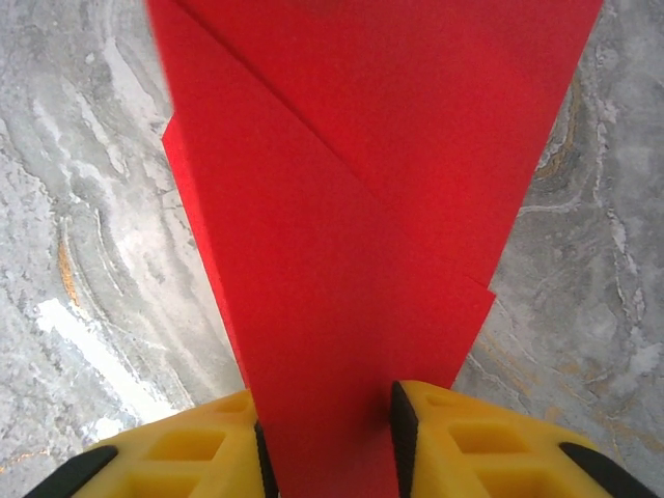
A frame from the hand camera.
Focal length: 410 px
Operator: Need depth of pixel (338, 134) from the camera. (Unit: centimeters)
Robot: 9.8 cm
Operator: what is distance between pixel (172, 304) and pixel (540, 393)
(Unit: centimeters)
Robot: 9.6 cm
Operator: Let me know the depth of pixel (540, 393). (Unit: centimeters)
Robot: 10.1 cm
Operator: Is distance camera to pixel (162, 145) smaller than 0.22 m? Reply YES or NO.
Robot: YES
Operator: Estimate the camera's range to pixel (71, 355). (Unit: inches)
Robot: 4.1 in
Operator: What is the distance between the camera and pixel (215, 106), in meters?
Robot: 0.088 m
